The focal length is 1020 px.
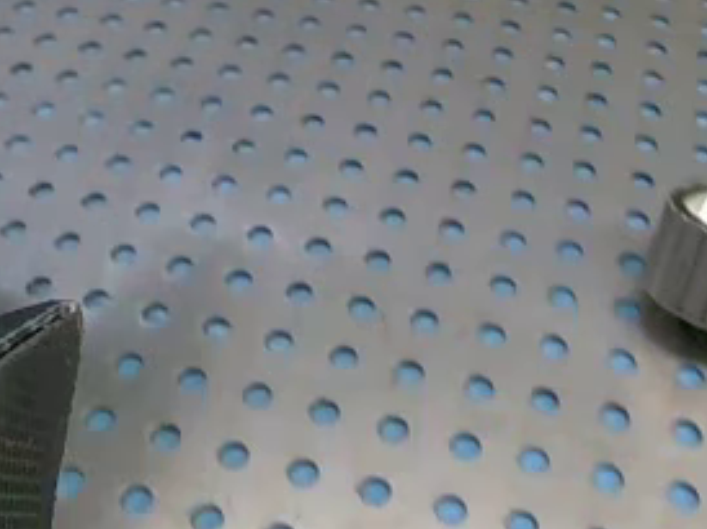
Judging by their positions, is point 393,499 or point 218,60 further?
point 218,60

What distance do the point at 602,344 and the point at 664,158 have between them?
0.065 meters

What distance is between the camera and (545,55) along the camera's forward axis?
301 millimetres

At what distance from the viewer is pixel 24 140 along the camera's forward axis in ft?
0.892

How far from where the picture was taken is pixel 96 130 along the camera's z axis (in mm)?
273

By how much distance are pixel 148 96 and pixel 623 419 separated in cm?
15.4

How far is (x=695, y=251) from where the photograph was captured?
0.227 m

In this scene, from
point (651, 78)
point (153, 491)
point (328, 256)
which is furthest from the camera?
point (651, 78)

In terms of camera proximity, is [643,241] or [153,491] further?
[643,241]

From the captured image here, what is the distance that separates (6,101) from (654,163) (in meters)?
0.178

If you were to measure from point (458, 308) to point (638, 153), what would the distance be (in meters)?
0.074

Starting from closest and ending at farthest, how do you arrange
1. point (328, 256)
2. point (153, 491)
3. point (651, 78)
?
1. point (153, 491)
2. point (328, 256)
3. point (651, 78)

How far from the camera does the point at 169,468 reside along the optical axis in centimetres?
20.9

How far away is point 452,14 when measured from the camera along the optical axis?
0.314 m

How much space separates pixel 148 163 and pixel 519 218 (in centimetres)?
9.7

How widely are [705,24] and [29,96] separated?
205mm

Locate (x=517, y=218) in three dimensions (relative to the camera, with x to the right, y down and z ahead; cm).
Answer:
(4.1, -1.2, 25.7)

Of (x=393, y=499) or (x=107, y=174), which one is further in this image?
(x=107, y=174)

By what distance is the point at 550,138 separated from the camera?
0.276 meters

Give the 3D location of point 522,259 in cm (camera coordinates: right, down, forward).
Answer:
(4.0, -0.2, 24.8)

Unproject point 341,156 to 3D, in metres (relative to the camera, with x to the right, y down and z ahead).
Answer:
(-0.003, -0.029, 0.268)

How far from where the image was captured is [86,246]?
246 millimetres

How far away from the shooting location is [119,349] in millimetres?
227
